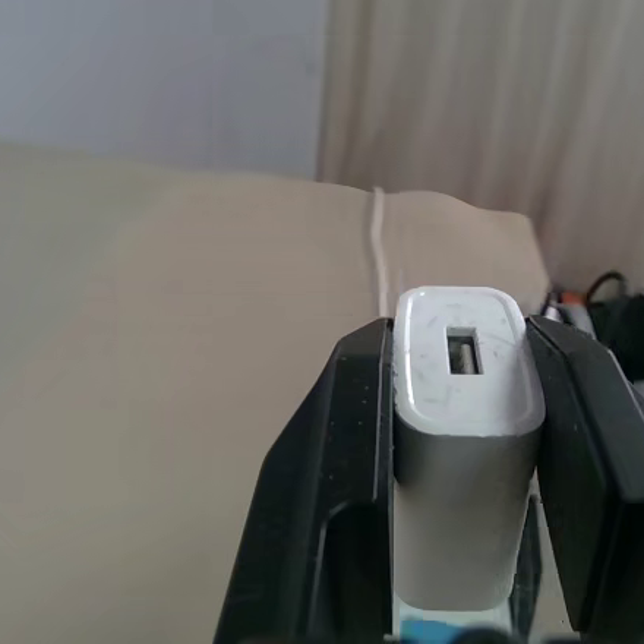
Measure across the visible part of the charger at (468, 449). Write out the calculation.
Actual size: about 5.8 cm
Opposite edges: (468, 287), (468, 611)
Apparent size = 611 - 287 = 324 px
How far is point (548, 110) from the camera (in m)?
1.412
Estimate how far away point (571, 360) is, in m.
0.079
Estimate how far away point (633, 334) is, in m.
0.350
